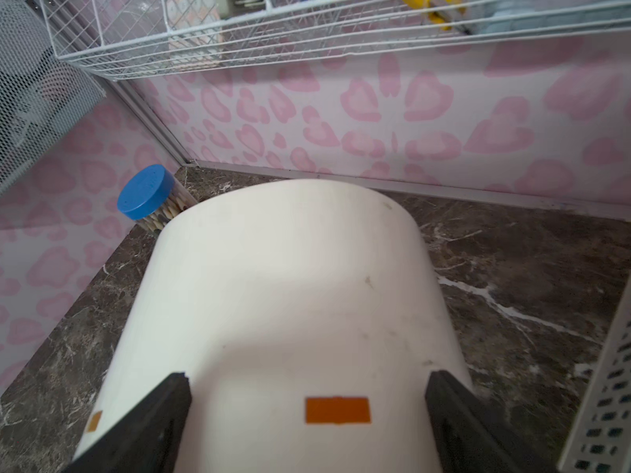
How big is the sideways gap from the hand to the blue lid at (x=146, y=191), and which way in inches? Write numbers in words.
Seven inches left
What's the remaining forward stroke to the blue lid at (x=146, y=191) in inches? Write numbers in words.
Nine inches
